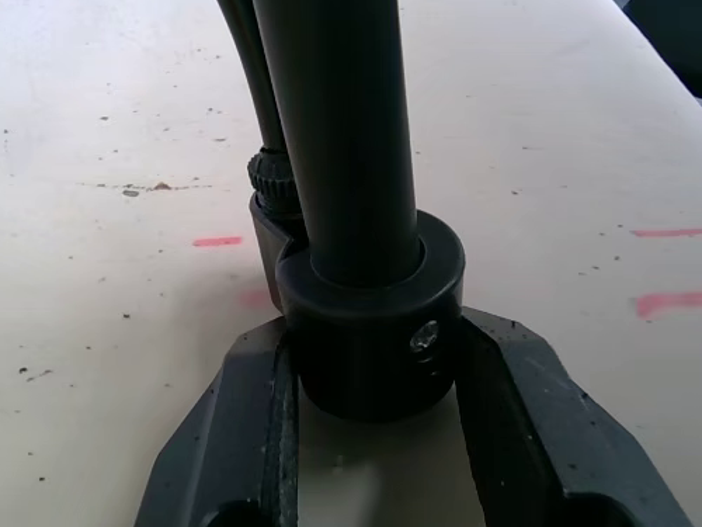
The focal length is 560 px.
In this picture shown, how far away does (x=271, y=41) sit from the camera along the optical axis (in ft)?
0.207

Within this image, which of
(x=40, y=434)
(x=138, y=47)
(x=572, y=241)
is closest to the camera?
(x=40, y=434)

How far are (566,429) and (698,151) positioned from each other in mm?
116

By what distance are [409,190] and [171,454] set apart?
0.148 feet

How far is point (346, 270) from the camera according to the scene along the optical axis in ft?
0.256

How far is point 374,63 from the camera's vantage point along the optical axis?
6.3 centimetres

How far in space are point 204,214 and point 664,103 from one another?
0.438ft

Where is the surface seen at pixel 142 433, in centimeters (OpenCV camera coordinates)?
(-3.7, 3.0, 9.6)

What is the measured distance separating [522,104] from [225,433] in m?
0.137

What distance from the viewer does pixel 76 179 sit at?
0.481ft

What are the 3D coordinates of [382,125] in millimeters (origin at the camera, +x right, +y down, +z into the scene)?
(4, -16, 67)

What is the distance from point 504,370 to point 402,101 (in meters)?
0.037

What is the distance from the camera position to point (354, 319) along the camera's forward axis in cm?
7.5

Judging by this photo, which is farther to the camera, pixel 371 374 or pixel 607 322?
pixel 607 322

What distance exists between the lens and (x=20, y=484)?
8.9 centimetres

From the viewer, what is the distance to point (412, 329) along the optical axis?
7.7 cm

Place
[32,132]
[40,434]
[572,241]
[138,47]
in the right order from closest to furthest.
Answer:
[40,434] → [572,241] → [32,132] → [138,47]

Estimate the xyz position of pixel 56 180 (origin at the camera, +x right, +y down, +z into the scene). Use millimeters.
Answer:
(-80, -22, 146)

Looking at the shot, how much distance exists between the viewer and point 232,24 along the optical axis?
0.077m

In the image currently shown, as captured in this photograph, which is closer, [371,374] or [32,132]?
[371,374]

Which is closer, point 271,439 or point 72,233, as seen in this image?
point 271,439

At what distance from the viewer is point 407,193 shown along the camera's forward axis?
0.249ft

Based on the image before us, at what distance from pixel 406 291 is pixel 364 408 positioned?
0.021 meters
